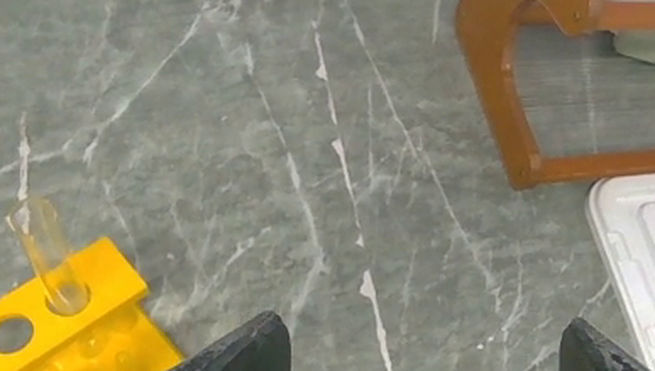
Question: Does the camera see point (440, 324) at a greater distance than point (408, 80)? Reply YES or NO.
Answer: NO

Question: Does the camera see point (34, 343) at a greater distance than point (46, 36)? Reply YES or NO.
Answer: NO

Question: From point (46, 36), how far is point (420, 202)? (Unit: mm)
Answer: ~312 millimeters

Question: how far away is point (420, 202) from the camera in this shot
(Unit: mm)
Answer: Its depth is about 571 millimeters.

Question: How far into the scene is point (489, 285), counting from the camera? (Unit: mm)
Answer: About 540 millimeters.

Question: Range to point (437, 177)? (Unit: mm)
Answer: Its depth is about 584 millimeters.

